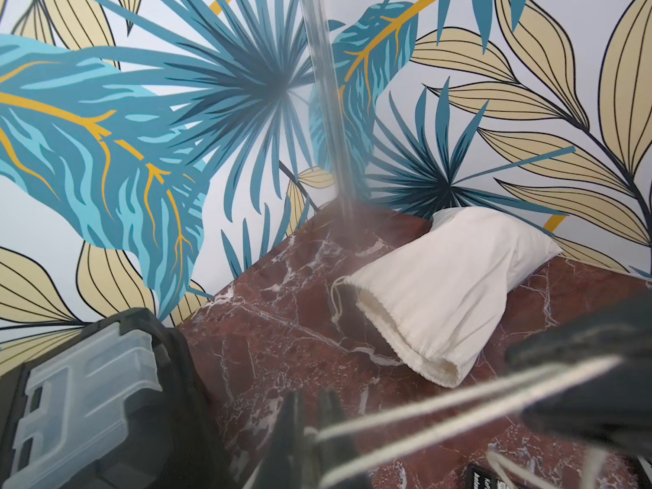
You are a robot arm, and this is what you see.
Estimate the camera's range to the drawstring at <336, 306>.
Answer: ~48.7 cm
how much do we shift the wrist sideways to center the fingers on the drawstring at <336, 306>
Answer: Right by 4.7 cm
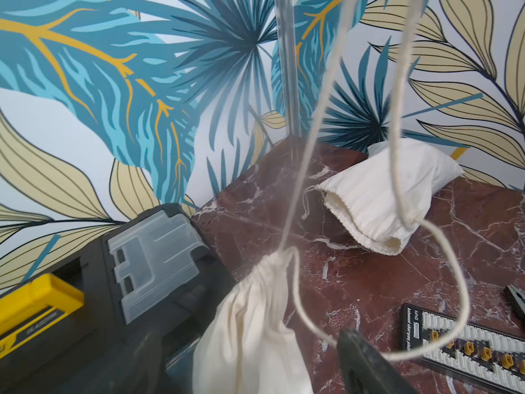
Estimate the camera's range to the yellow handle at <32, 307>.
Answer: ~21.0 cm
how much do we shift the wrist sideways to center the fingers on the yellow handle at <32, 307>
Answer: Left by 19.5 cm
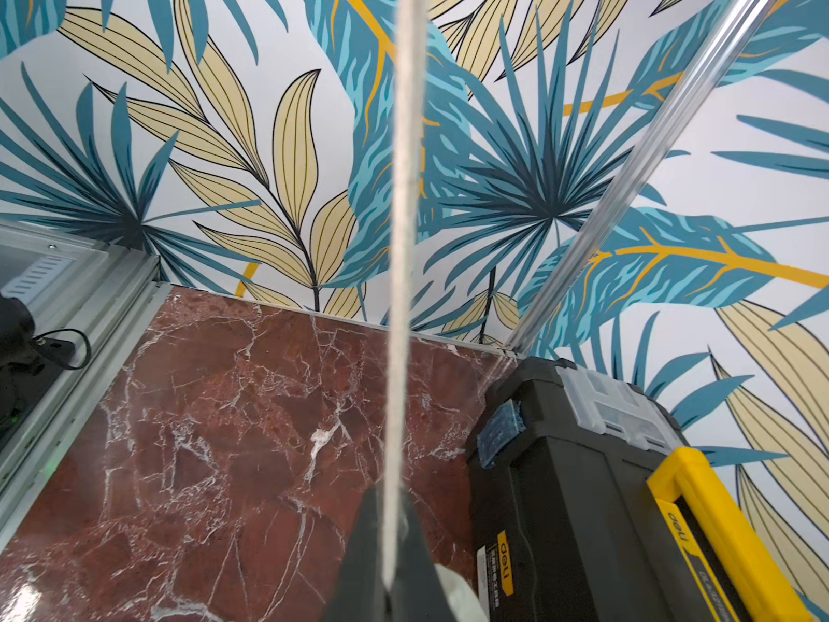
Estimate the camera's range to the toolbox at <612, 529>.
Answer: ~26.6 cm
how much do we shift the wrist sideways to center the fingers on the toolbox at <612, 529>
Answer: Right by 17.2 cm
